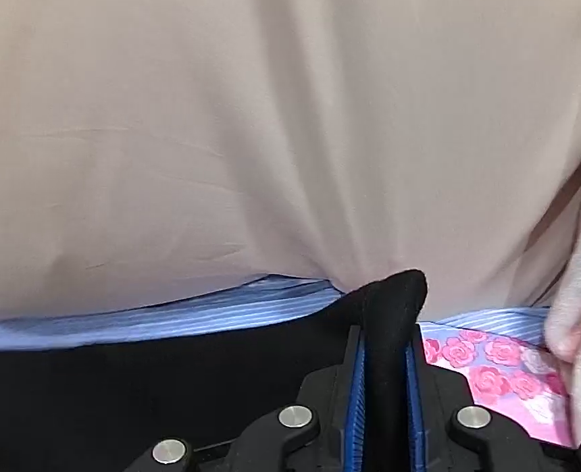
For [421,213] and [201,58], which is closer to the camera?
[201,58]

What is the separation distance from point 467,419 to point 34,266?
0.39 meters

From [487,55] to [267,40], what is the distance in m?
0.14

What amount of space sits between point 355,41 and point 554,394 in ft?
1.03

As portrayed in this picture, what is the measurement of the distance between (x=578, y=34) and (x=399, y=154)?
0.495 ft

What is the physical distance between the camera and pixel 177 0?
0.22 m

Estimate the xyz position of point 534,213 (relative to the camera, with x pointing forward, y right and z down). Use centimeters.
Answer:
(28.6, 18.8, -1.8)

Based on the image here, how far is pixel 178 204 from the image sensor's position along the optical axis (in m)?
0.32

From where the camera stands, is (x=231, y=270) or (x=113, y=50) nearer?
(x=113, y=50)

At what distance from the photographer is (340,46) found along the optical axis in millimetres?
234

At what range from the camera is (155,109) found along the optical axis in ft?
0.87

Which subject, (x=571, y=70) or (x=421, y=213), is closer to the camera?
(x=571, y=70)

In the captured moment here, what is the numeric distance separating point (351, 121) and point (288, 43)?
6.7cm

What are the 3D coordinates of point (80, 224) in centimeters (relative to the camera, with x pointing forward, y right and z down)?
(32.1, -17.9, -0.9)

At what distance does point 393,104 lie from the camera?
0.25 metres

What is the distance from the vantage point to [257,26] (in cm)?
23.1

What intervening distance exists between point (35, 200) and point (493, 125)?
0.36 metres

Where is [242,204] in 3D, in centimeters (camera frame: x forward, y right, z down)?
(31.4, -3.7, -2.3)

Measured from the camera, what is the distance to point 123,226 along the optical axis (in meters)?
0.33

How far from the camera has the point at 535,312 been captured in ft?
1.13

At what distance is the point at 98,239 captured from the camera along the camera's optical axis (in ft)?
1.09

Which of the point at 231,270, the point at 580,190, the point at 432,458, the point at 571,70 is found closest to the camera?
the point at 432,458

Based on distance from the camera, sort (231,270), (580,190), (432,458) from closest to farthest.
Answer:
(432,458)
(580,190)
(231,270)
